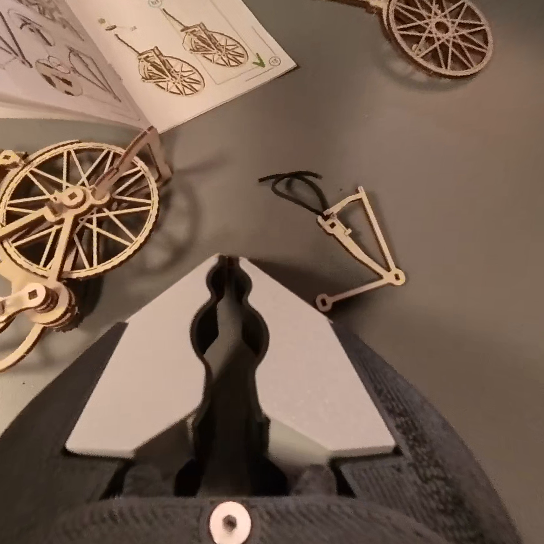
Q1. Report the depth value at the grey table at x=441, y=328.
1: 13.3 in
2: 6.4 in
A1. 2

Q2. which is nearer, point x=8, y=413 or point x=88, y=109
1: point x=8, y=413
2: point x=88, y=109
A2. 1

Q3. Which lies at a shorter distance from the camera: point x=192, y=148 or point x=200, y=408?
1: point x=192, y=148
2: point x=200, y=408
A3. 2

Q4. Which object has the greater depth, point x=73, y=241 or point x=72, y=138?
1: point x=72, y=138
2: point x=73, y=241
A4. 1

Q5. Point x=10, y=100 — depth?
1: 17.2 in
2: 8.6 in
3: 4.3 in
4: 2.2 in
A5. 3

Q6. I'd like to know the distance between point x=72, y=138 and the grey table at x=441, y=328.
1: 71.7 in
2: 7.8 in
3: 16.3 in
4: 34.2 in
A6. 2

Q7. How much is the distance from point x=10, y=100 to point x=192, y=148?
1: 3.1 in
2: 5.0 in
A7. 1

